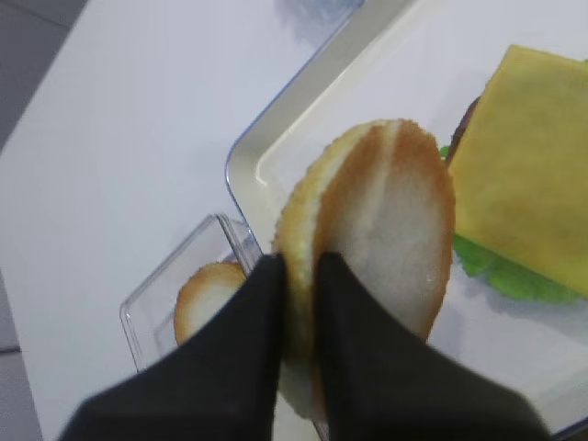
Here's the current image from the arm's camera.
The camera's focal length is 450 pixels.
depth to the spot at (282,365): 12 centimeters
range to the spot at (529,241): 20 centimeters
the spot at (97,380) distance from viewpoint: 47 centimeters
